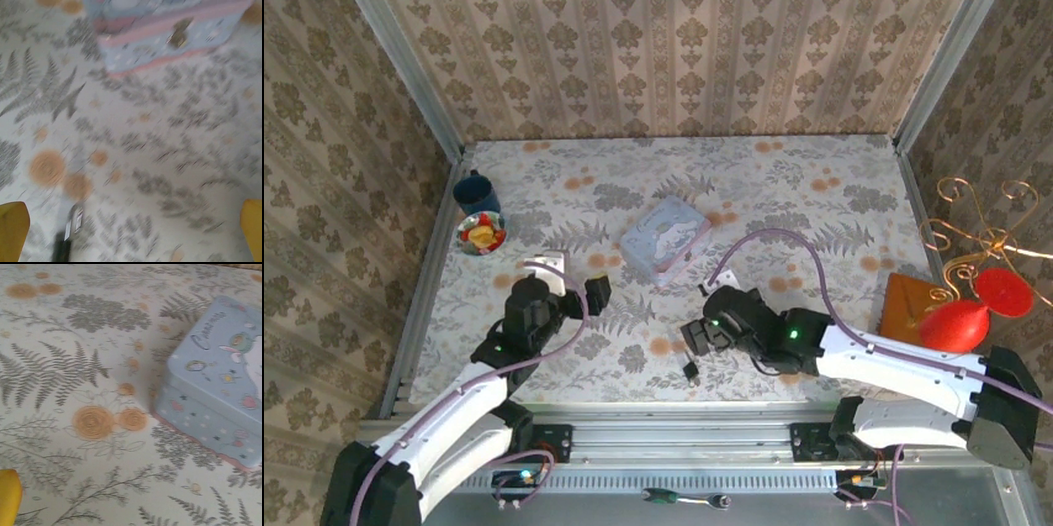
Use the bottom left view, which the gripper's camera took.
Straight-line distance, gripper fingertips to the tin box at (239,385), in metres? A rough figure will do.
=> Approximately 0.16m.
